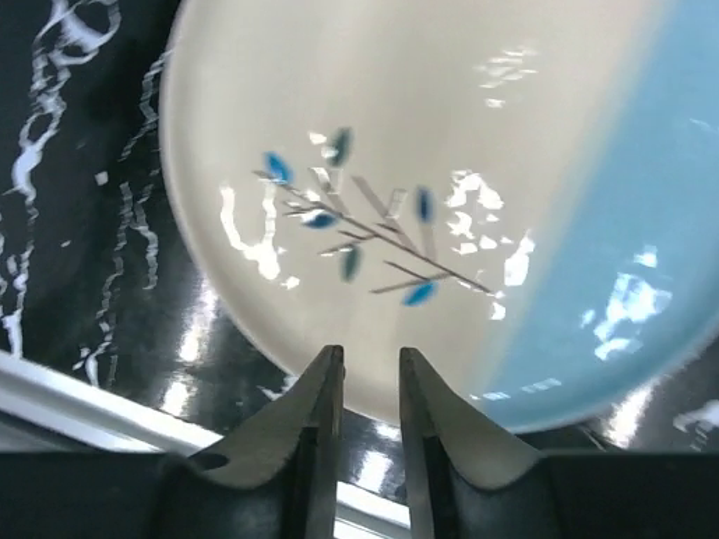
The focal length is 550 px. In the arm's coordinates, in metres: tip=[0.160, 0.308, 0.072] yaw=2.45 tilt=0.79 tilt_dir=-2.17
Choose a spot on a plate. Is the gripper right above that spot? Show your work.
Plate: at (515, 165)
Spot straight below the gripper: (384, 334)
Offset right in the image ≈ 0.045 m
Offset up in the image ≈ 0.058 m
Image right, in the arm's axes = (cos(yaw), sin(yaw)) = (cos(2.45), sin(2.45)) = (-0.770, 0.638)
Image up, in the arm's axes = (-sin(yaw), cos(yaw)) = (-0.638, -0.770)
Move = offset right × image right + offset up × image up = 0.045 × (-0.770, 0.638) + 0.058 × (-0.638, -0.770) = (-0.072, -0.016) m
Target = tip + move = (0.160, 0.308) + (-0.072, -0.016) = (0.088, 0.292) m
Length of the move = √((-0.072)² + (-0.016)²) = 0.074 m
Lined up (within 0.02 m)? 0.074 ≥ 0.02, so no
